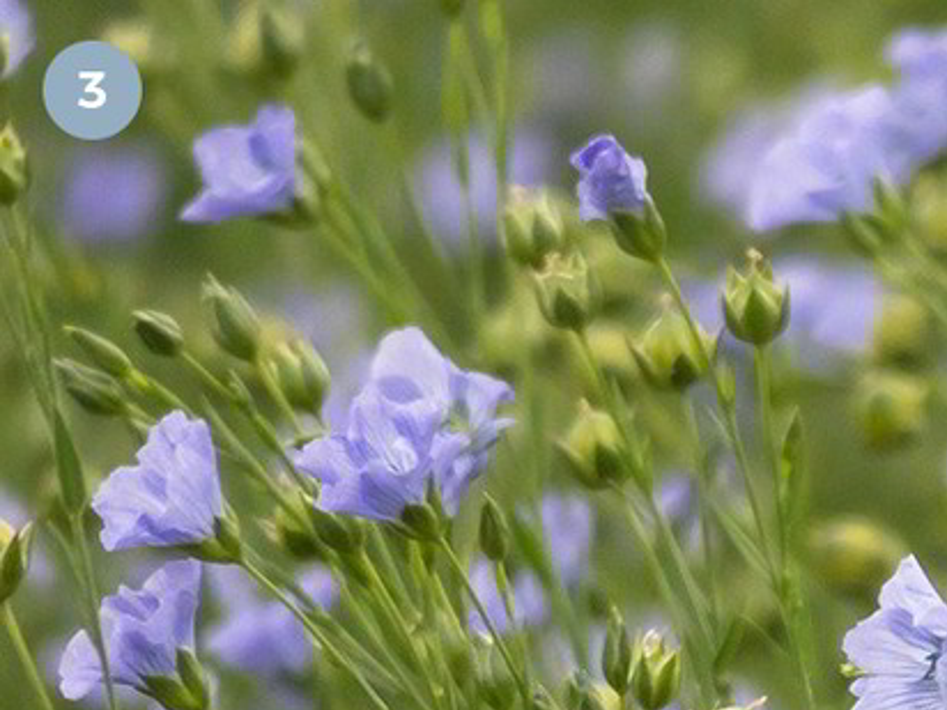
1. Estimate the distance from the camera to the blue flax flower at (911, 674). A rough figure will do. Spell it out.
fifteen inches
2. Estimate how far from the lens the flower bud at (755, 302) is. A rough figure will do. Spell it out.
sixteen inches
